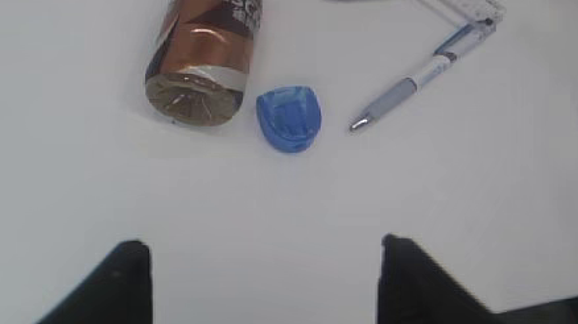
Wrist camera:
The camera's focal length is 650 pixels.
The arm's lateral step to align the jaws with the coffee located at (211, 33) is 1.1 in to the left.
